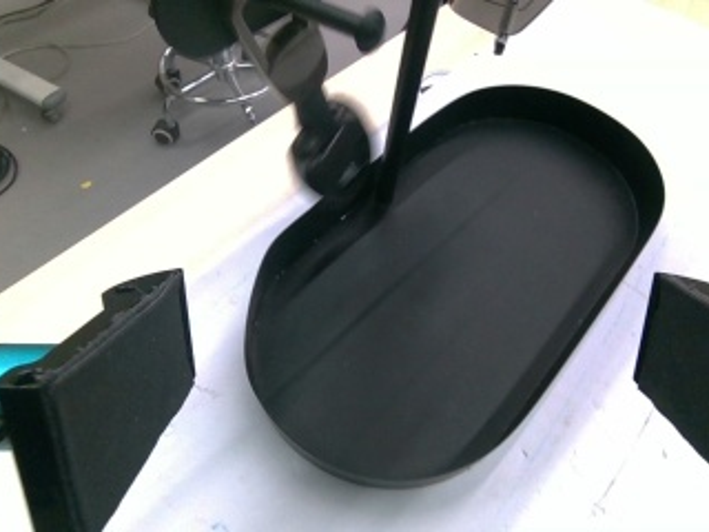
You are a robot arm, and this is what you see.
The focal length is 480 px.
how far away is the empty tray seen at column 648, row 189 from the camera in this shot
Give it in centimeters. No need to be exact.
31 cm
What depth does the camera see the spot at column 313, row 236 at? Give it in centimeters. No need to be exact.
28 cm
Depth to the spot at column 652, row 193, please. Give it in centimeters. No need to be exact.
31 cm
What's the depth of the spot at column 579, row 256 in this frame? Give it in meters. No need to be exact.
0.30 m
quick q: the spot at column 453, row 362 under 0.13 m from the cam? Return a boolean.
False
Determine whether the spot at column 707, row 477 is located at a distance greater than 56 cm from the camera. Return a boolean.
False
